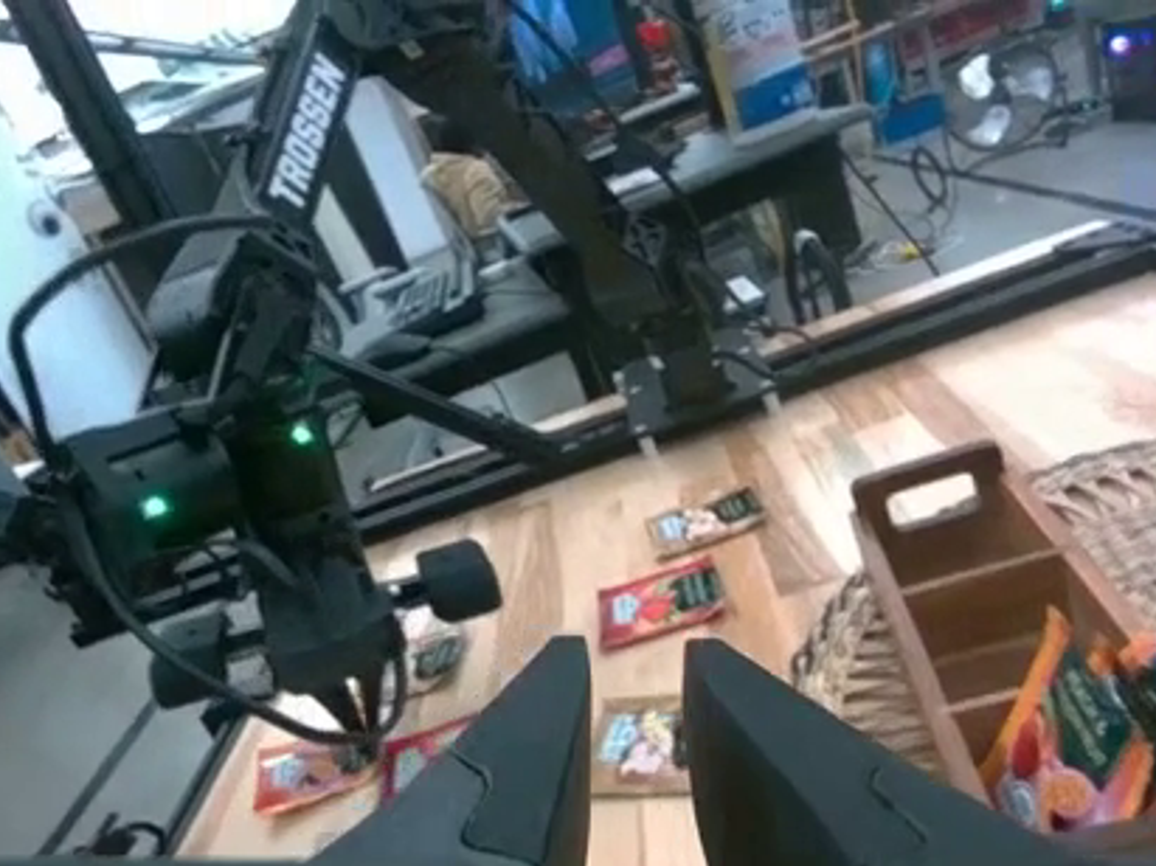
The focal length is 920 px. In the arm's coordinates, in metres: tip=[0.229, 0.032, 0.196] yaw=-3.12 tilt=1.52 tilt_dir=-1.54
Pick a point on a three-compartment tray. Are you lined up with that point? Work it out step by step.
Three-compartment tray: pixel (935, 586)
Where the gripper would land if it went straight down: below the image
Offset right in the image: about 0.102 m
Offset up in the image: about 0.239 m
Image right, in the arm's axes = (cos(yaw), sin(yaw)) = (cos(-3.12), sin(-3.12)) = (-1.000, -0.022)
Image up, in the arm's axes = (-sin(yaw), cos(yaw)) = (0.022, -1.000)
Move = offset right * image right + offset up * image up = 0.102 * (-1.000, -0.022) + 0.239 * (0.022, -1.000) = (-0.097, -0.241) m
New position = tip + move = (0.229, 0.032) + (-0.097, -0.241) = (0.132, -0.209) m
Length of the move = sqrt((-0.097)^2 + (-0.241)^2) = 0.260 m
Lined up (within 0.02 m)? 0.260 >= 0.02, so no
